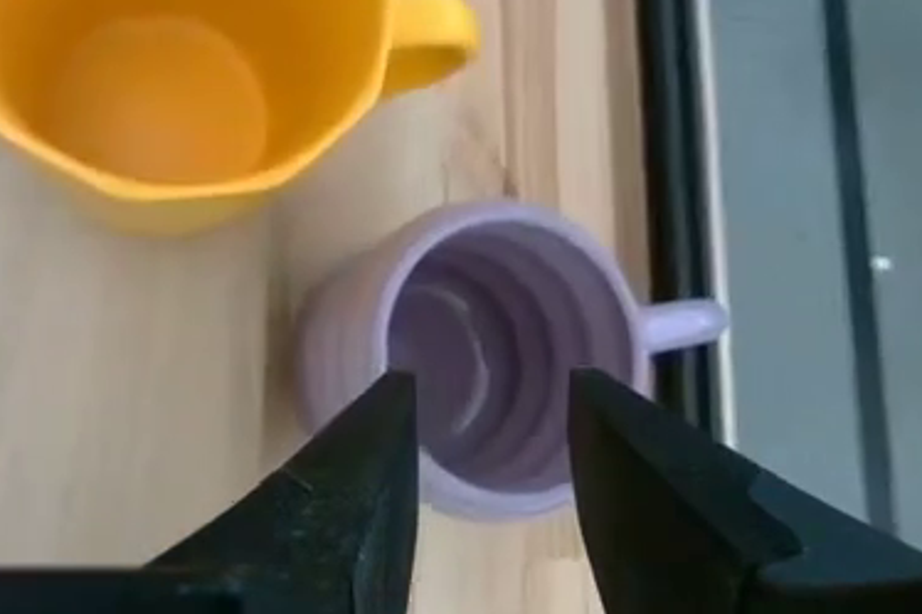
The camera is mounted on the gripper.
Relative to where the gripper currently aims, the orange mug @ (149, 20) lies 93 mm left and 40 mm up.
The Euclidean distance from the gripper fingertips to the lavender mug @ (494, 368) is 178 mm.
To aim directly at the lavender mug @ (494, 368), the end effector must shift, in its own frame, down.
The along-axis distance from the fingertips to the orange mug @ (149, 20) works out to 148 mm.
